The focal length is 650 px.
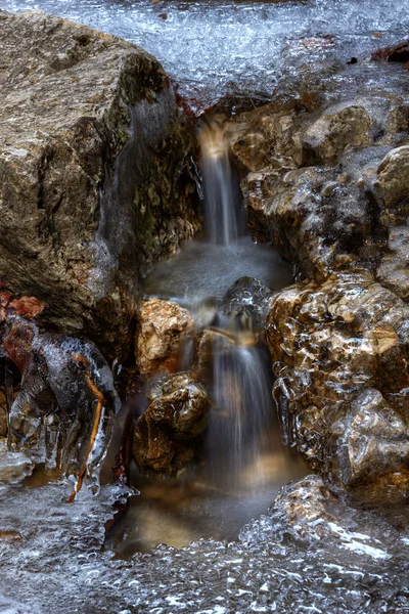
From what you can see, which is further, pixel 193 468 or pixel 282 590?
pixel 193 468

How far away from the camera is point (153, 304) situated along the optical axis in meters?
3.39

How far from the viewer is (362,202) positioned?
3.30 m

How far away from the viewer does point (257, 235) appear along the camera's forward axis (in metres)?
3.94

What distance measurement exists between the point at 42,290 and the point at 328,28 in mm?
3508

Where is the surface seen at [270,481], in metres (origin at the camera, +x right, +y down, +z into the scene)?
(0.30, 0.80, 3.00)

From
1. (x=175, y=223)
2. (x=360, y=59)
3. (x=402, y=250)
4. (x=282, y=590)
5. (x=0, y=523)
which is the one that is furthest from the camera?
(x=360, y=59)

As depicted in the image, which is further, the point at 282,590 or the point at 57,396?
the point at 57,396

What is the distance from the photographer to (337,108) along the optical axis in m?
3.92

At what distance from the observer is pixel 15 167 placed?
276 centimetres

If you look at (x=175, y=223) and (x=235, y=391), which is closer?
(x=235, y=391)

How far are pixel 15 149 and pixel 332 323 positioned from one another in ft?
5.18

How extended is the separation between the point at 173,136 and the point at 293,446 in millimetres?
1983

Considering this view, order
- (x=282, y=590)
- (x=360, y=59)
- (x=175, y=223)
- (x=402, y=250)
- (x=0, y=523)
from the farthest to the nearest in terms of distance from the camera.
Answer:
(x=360, y=59), (x=175, y=223), (x=402, y=250), (x=0, y=523), (x=282, y=590)

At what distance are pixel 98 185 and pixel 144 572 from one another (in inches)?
67.3

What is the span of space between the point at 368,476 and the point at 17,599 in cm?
137

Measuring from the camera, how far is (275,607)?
2033 mm

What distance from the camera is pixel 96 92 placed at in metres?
3.24

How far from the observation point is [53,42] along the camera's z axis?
12.1ft

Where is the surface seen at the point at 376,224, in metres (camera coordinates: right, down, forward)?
(0.86, -0.41, 3.25)

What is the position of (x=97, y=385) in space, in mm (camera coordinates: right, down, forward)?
(-522, 382, 3188)

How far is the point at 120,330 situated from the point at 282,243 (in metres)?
1.02

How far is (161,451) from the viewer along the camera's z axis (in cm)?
308
